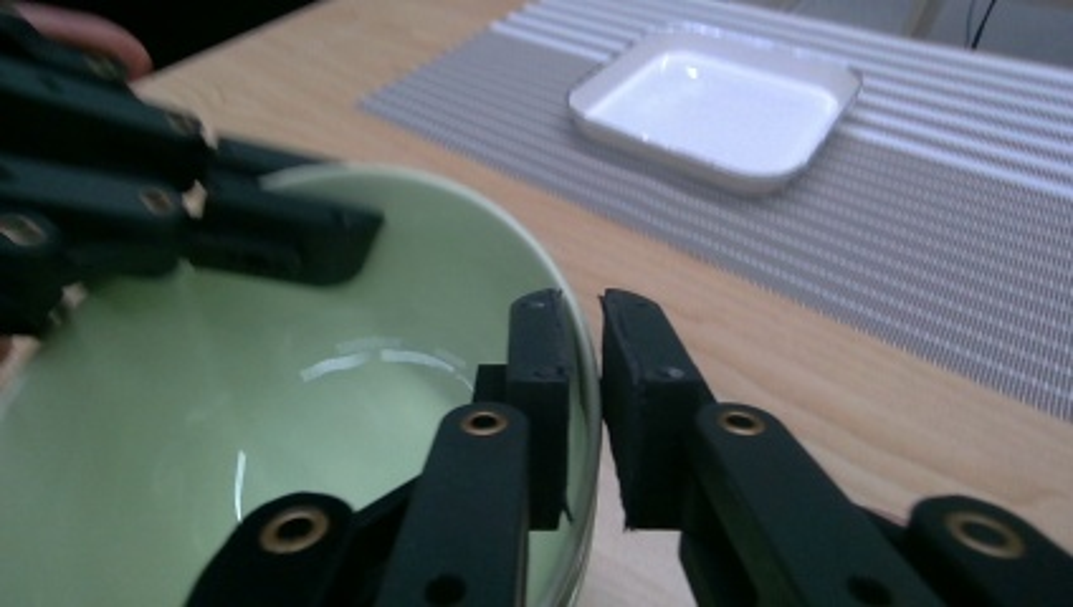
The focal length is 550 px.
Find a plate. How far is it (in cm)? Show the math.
Location: (717, 102)
Edge pixels: (612, 61), (822, 141)
Size in the image = √((822 − 612)² + (141 − 61)²) = 225 px
Actual size ≈ 14.5 cm
Distance from the camera = focal length × actual size ÷ size in the image = 550 × 14.5 ÷ 225 = 35.4 cm
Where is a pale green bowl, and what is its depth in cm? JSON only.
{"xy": [226, 390], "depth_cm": 14.1}
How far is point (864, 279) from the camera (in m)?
0.257
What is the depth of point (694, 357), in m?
0.233
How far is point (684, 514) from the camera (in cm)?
7.4
